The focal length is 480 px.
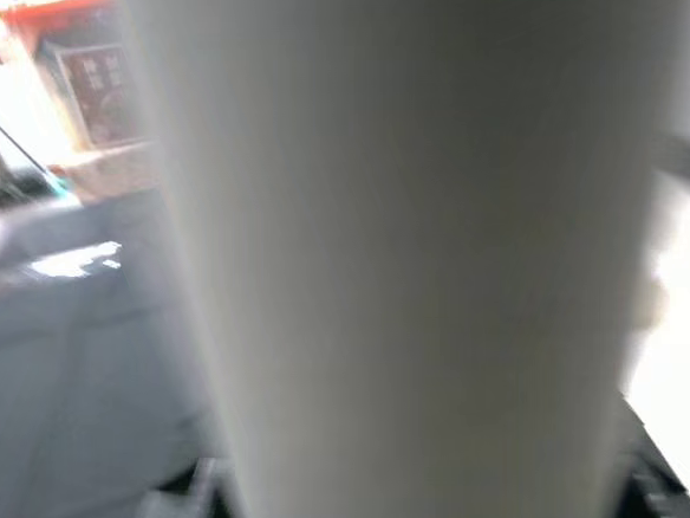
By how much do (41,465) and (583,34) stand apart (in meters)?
0.341

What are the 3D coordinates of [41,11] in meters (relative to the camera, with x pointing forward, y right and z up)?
(0.889, -0.559, 0.457)

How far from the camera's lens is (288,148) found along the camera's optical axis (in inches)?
1.71

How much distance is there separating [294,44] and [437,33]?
1.2 cm

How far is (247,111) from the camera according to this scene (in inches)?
1.71

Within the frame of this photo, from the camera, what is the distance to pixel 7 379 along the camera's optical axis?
35.5 centimetres

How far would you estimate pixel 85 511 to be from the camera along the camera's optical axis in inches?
9.83

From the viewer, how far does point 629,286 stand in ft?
0.151

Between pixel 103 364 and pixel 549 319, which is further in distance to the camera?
pixel 103 364

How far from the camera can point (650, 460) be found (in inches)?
2.56

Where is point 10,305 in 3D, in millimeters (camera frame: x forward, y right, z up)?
(451, -316, -44)

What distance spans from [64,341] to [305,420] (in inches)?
15.90

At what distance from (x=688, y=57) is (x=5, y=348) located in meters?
0.474

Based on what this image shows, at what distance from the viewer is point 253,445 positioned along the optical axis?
0.198ft

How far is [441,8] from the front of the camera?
3.8 centimetres

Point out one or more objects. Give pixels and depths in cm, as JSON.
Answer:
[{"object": "white leg", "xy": [408, 269], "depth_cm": 4.4}]

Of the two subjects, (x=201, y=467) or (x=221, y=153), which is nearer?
(x=221, y=153)

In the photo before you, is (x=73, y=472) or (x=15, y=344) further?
(x=15, y=344)
